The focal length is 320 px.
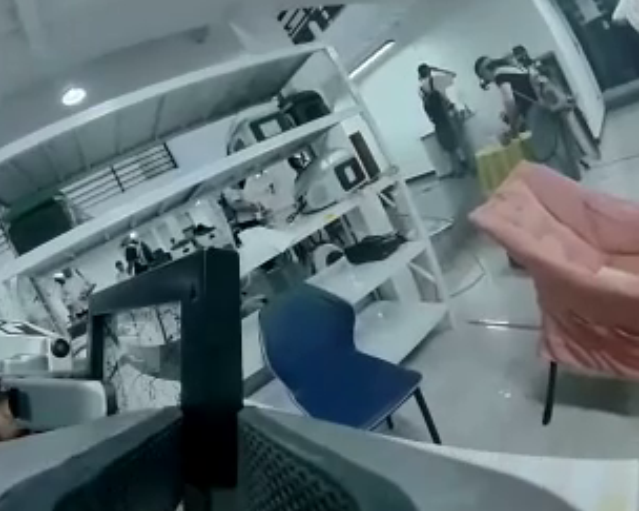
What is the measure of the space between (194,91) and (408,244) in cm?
140.7

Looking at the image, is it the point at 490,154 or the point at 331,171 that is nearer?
the point at 331,171

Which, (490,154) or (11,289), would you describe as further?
(490,154)

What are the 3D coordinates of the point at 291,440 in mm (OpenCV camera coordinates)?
(-6, 55, 88)

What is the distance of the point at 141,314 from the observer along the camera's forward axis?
0.458 feet

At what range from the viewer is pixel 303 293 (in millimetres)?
1369

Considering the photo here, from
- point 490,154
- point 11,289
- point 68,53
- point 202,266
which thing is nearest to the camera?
point 202,266

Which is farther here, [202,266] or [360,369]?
[360,369]

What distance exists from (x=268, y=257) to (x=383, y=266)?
75.2 cm

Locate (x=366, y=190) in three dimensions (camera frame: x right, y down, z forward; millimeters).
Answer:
(245, -326, 1661)

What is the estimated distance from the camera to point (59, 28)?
4.249 ft

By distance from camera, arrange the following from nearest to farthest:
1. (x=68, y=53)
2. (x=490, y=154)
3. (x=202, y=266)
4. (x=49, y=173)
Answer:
(x=202, y=266)
(x=49, y=173)
(x=68, y=53)
(x=490, y=154)

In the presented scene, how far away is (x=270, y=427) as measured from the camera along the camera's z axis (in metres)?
0.095

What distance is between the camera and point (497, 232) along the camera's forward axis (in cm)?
100.7

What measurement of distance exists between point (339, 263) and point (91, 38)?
86.90 inches

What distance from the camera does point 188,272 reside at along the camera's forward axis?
120 millimetres

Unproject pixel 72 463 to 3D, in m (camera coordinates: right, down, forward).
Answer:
(-0.059, 0.055, 0.055)

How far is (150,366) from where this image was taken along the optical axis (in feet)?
0.444

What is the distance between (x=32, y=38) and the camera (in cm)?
111.4

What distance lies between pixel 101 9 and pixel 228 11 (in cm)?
94.9

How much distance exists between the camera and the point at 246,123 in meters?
1.480

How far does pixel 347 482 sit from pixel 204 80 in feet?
5.092

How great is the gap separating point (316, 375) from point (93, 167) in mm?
1546
